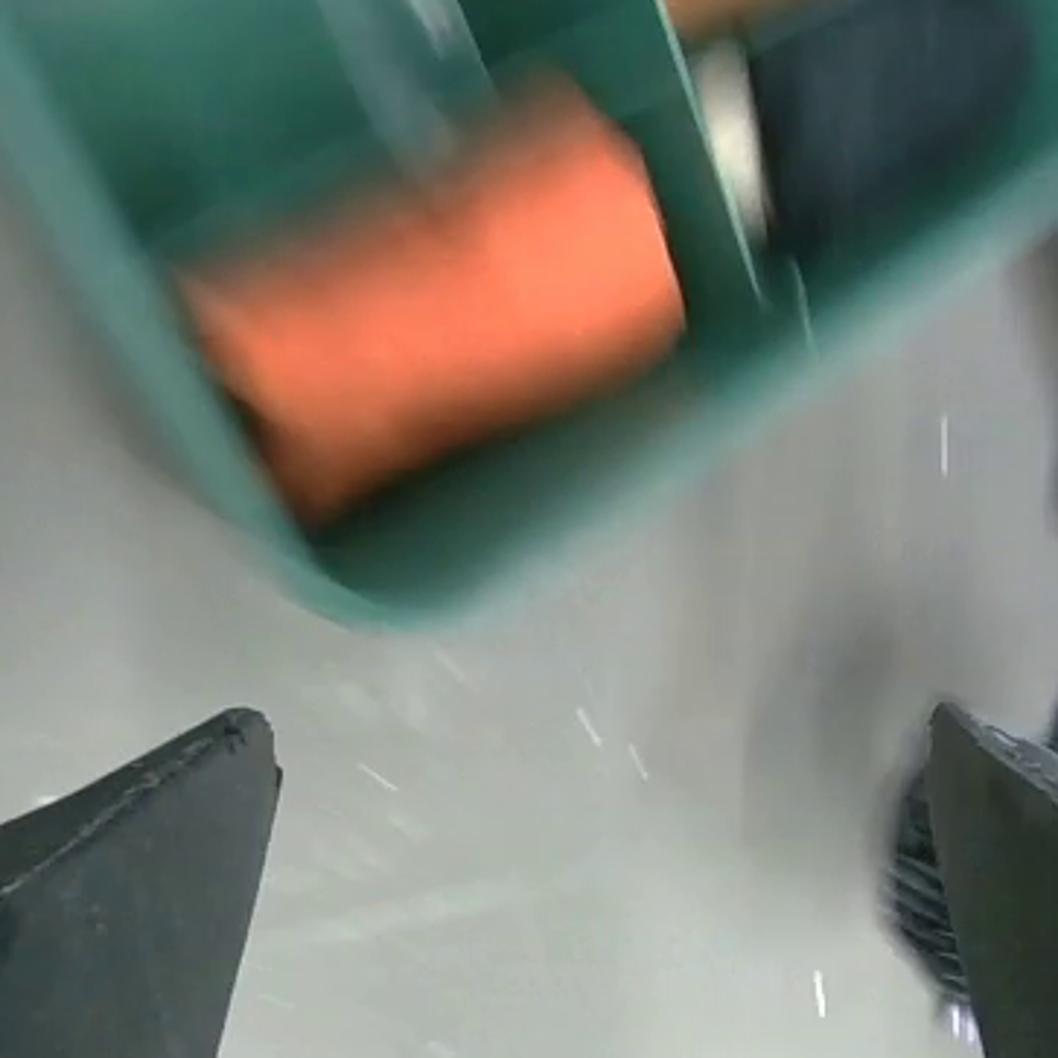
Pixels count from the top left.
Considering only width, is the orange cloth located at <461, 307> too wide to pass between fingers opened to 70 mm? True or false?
false

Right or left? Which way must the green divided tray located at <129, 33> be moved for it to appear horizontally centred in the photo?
right

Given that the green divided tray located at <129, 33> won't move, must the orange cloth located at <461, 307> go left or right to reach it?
left

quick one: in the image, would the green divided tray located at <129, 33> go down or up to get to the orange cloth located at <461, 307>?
down

